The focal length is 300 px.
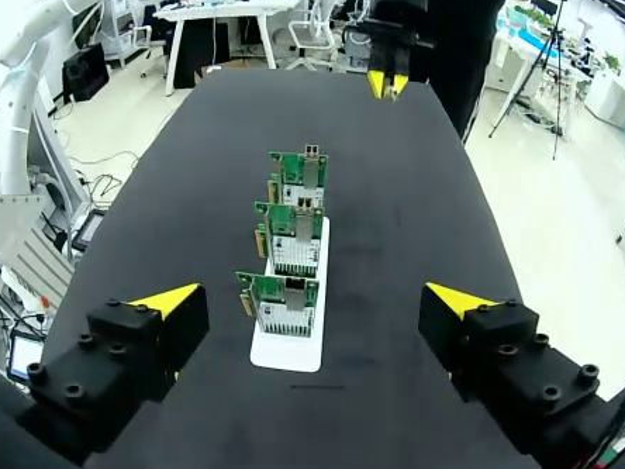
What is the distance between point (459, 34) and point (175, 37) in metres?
2.173

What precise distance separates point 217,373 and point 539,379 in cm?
33.0

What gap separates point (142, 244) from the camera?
408 mm

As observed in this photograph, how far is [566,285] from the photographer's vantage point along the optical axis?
118.6 cm

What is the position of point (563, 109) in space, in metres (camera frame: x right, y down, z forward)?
(2.730, -1.217, 2.141)

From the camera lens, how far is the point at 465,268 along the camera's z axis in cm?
39.1

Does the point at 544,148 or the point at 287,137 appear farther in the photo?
the point at 544,148

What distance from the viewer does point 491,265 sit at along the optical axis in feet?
1.281

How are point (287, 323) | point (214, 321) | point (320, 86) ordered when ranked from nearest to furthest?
1. point (287, 323)
2. point (214, 321)
3. point (320, 86)

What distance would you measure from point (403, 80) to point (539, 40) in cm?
270.2

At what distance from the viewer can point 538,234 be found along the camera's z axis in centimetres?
140.3

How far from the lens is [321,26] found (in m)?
2.008

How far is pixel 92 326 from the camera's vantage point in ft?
0.225

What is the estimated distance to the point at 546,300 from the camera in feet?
3.782

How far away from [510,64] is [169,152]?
3.311 meters

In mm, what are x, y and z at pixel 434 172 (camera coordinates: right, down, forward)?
(226, -110, 511)

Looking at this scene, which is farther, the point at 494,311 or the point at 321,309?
the point at 321,309

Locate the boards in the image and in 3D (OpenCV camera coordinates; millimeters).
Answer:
(292, 234), at (-20, 0, 297)
